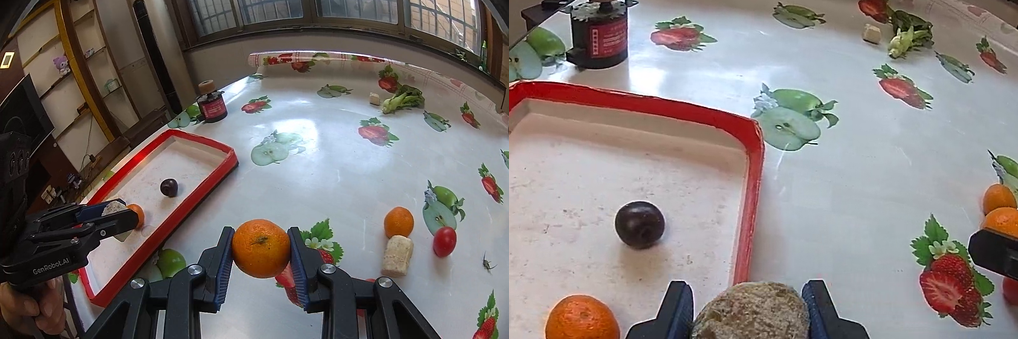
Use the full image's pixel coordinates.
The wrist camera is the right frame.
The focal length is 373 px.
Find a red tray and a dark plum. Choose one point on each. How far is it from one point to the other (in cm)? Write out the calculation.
Red tray: pixel (749, 221), depth ≈ 20.9 cm
Dark plum: pixel (639, 223), depth ≈ 20.0 cm
Difference in the image plane ≈ 6.1 cm
Depth difference = 20.9 − 20.0 = 0.9 cm
Straight-line distance = √(difference in the image plane² + depth difference²) = √(6.1² + 0.9²) = 6.2 cm
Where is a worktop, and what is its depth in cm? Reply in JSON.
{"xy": [855, 174], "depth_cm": 29.1}
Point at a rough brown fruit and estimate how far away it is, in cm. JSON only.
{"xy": [747, 336], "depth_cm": 9.9}
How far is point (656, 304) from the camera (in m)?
0.193
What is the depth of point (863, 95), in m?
0.377
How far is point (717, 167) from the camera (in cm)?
26.7
